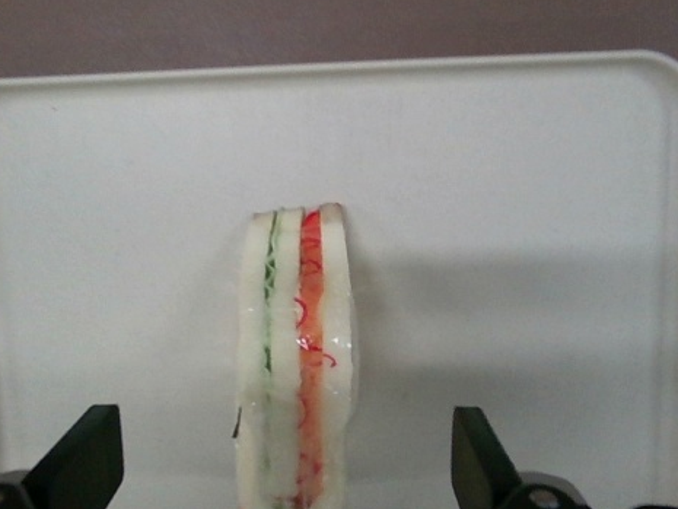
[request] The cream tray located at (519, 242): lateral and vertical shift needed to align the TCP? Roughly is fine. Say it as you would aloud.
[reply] Right eleven centimetres / up three centimetres
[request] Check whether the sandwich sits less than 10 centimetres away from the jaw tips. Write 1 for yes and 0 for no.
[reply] 1
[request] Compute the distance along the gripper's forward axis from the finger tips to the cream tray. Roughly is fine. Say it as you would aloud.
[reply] Thirteen centimetres
